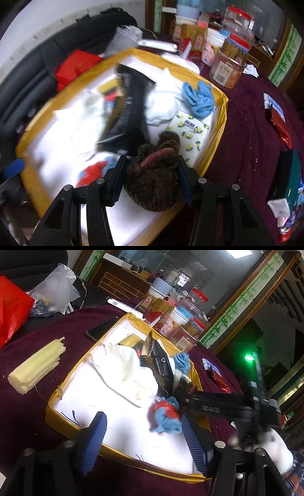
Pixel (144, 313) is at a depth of 50 centimeters.
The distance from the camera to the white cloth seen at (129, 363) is 23 centimeters.
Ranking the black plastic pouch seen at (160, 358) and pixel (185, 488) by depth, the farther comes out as the black plastic pouch seen at (160, 358).
